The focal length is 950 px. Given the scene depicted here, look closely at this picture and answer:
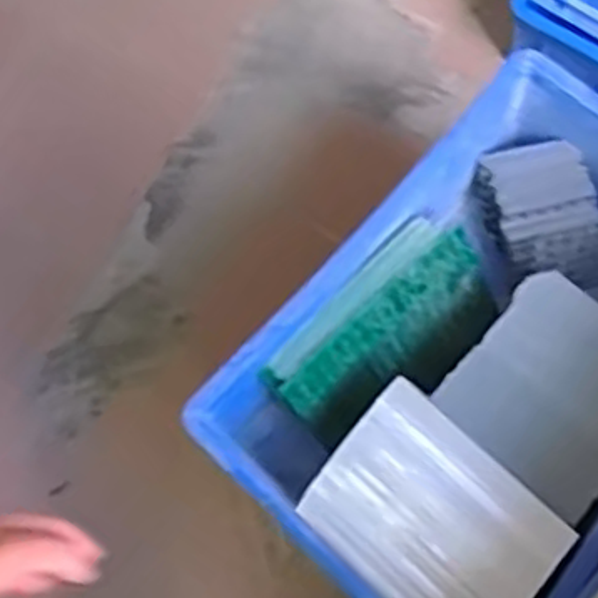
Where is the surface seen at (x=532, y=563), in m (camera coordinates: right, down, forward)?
(0.184, 0.209, 0.747)

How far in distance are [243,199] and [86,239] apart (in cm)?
37.8

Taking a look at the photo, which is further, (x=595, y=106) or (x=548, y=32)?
(x=548, y=32)

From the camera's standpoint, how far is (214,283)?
1392mm

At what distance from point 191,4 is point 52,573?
51.87 inches

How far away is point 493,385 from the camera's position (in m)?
0.81

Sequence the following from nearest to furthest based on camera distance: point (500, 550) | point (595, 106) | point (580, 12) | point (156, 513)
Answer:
point (500, 550) → point (595, 106) → point (580, 12) → point (156, 513)

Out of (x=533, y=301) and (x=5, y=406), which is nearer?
(x=533, y=301)

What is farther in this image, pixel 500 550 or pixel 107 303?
pixel 107 303

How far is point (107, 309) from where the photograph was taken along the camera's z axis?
1.35 m

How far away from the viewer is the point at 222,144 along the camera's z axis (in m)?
1.37

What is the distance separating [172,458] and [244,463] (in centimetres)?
50.6

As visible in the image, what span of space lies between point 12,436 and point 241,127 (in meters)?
0.52

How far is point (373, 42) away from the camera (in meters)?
1.37

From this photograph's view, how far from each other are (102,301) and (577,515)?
809mm

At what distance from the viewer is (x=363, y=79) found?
4.461ft

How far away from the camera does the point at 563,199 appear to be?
0.91 metres

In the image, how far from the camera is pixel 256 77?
55.03 inches

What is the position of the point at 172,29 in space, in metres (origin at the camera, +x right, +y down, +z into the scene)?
(-0.210, -0.452, 1.609)

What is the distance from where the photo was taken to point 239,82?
55.19 inches

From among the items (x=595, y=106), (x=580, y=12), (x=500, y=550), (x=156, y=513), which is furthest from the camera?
(x=156, y=513)

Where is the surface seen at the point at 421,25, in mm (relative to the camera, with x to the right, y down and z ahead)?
(178, -397, 1370)

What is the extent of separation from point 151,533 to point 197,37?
81.6 cm
